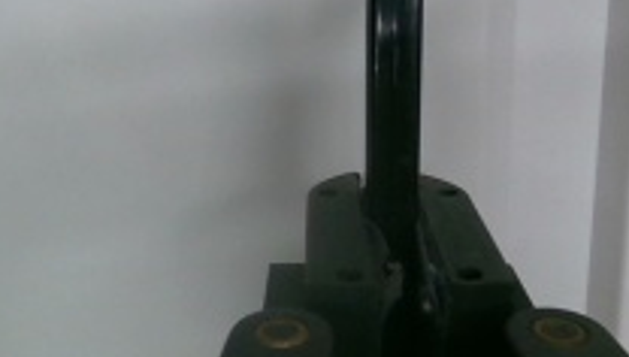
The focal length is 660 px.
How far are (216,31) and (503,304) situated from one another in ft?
0.387

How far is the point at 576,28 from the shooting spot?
17.6 centimetres

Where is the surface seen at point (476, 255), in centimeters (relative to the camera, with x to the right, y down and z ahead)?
(2.1, 1.0, 8.4)

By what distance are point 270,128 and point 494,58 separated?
2.49 inches

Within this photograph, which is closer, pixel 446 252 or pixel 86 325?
pixel 446 252

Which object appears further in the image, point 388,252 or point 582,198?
point 582,198

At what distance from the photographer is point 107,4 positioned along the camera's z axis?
0.167m

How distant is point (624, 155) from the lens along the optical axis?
0.607 ft

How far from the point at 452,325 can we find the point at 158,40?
0.395ft

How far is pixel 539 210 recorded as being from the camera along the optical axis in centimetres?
18.8

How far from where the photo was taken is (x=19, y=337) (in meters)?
0.187

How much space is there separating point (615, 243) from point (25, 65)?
17.1cm

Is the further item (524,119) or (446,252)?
(524,119)

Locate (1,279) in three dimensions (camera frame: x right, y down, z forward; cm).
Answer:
(-8.7, 2.8, 18.3)

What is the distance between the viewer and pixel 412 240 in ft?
0.306

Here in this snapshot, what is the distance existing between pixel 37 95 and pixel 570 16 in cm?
14.2

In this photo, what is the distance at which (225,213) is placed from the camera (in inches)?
7.25

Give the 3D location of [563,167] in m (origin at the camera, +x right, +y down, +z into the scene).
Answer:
(0.071, -0.003, 0.186)

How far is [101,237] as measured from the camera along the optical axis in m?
0.182

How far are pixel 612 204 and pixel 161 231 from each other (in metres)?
0.129

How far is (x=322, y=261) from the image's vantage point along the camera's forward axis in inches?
3.31
